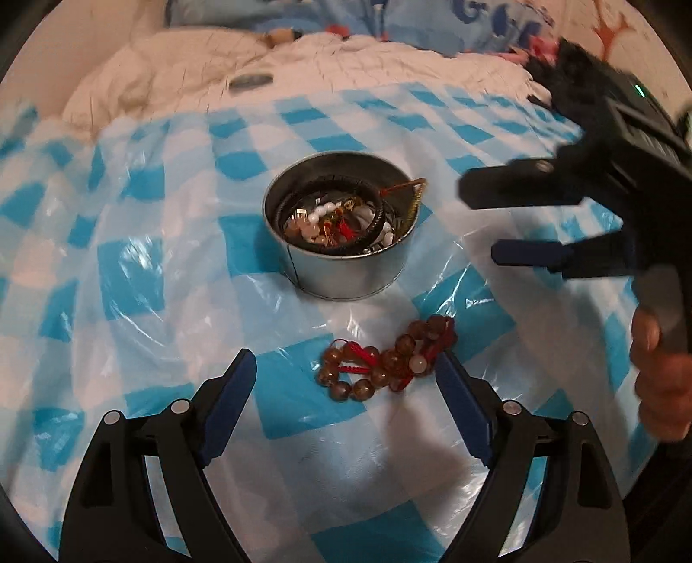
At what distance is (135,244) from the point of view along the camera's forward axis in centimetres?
15.2

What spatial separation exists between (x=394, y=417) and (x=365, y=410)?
0.016 metres

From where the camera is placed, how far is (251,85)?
436mm

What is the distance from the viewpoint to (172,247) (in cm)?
16.4

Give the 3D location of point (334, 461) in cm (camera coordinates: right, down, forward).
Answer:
(-0.5, 8.9, 11.1)

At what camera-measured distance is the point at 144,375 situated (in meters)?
0.134

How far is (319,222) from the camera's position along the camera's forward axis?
178mm

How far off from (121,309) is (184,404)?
12.7cm

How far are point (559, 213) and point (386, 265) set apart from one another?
253 mm

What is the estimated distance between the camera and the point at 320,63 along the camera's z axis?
514mm

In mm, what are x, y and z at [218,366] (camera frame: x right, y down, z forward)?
(-77, 52, 145)

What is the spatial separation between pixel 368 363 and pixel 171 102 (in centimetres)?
67.8

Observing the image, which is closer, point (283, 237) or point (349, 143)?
point (283, 237)

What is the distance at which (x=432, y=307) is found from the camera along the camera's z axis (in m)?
0.167

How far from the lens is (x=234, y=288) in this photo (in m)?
0.164

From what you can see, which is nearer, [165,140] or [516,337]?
[516,337]

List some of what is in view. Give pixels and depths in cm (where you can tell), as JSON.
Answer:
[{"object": "cream quilt", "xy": [173, 61]}, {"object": "blue-and-white checked plastic sheet", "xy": [130, 277], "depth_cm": 14.6}]
